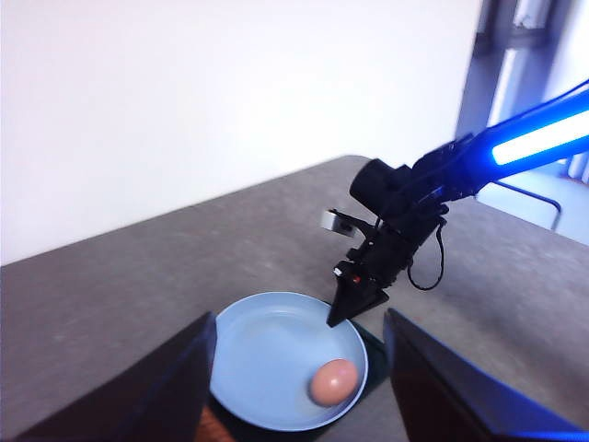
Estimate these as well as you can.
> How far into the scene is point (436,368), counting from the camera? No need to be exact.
0.09 m
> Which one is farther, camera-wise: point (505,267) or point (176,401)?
point (505,267)
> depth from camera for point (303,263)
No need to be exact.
0.75 m
